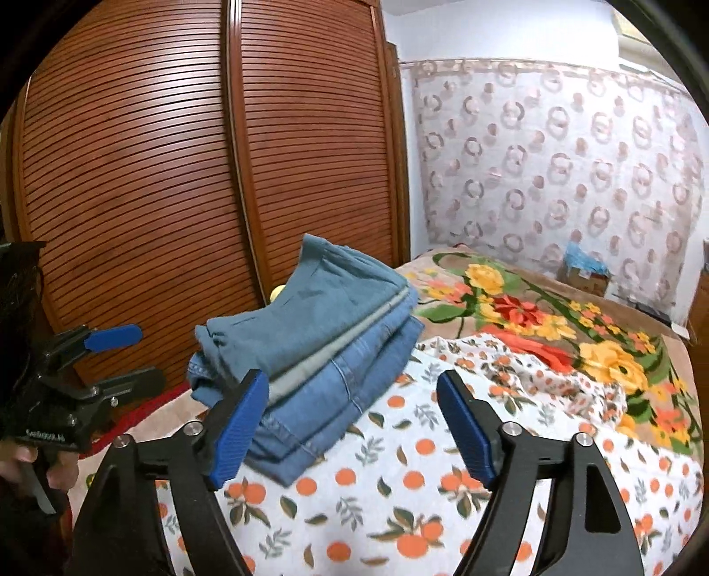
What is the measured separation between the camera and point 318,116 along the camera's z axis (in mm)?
795

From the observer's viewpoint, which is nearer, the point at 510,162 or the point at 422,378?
the point at 422,378

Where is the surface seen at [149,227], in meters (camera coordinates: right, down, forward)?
(-0.501, -0.199, 0.555)

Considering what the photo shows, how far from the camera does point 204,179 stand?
62.2 cm

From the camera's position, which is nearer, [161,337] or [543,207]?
[161,337]

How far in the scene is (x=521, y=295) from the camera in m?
1.003

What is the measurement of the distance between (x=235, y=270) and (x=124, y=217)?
370 mm

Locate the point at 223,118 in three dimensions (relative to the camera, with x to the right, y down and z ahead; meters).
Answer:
(-0.346, -0.518, 0.588)

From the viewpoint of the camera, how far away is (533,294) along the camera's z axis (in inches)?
39.76

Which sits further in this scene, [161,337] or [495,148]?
[495,148]

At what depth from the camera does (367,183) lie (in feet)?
3.502

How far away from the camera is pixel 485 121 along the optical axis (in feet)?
4.742

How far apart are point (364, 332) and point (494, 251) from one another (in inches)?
73.86

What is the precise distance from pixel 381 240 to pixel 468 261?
0.424 m

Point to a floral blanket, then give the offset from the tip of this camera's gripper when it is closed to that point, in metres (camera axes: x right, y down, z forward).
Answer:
(554, 319), offset (0.747, 0.006, 0.719)

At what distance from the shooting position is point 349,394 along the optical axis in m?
0.309

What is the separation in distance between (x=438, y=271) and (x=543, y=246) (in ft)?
3.384

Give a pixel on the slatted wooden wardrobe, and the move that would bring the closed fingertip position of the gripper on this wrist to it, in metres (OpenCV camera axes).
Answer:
[177, 177], offset (-0.440, -0.367, 0.437)

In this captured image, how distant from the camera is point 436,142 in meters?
1.773
